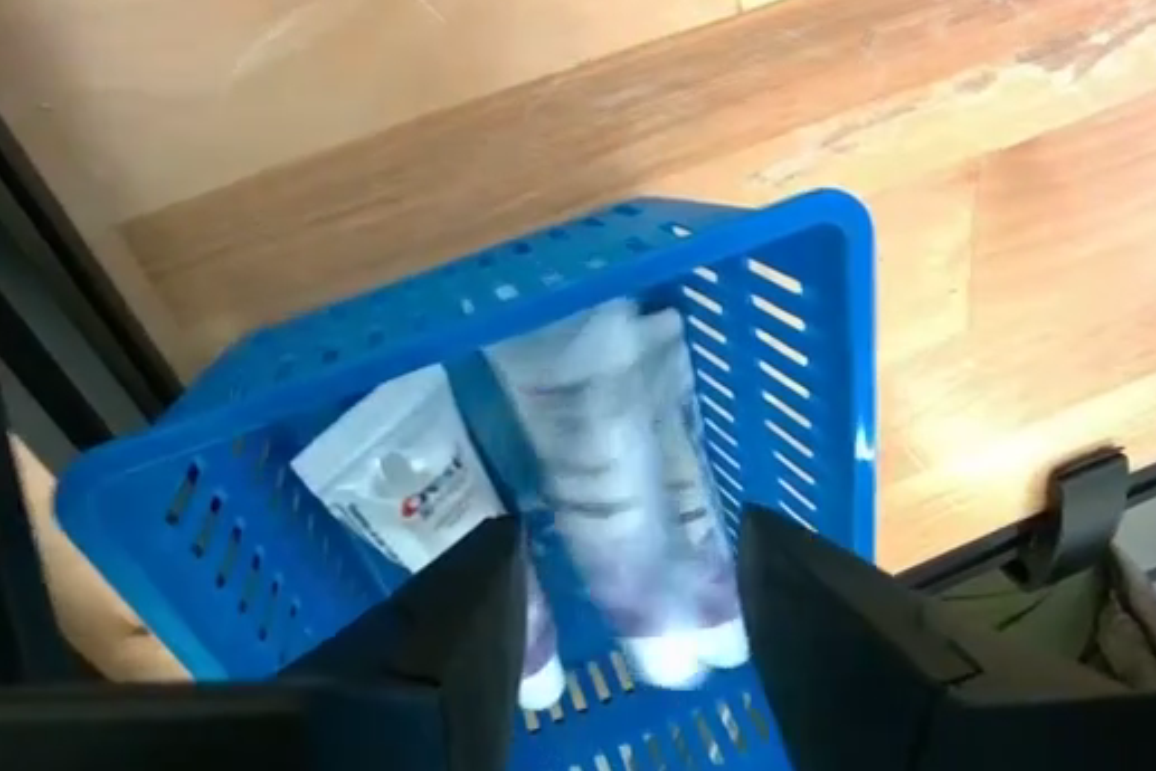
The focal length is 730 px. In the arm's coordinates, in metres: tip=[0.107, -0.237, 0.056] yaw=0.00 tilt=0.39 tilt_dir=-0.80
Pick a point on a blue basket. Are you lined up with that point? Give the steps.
Blue basket: at (213, 562)
Where the gripper would land: (539, 351)
Error right in the picture ≈ -0.067 m
Error up in the picture ≈ -0.020 m
Picture right, in the arm's axes = (cos(yaw), sin(yaw)) = (cos(0.00), sin(0.00)) = (1.000, 0.000)
Picture up, in the arm's axes = (-sin(yaw), cos(yaw)) = (0.000, 1.000)
Move = error right × picture right + error up × picture up = -0.067 × (1.000, 0.000) + (-0.020) × (0.000, 1.000) = (-0.067, -0.020) m
New position = tip + move = (0.107, -0.237) + (-0.067, -0.020) = (0.040, -0.257) m
Length of the move = √((-0.067)² + (-0.020)²) = 0.070 m
Lined up (within 0.02 m)? 0.070 ≥ 0.02, so no
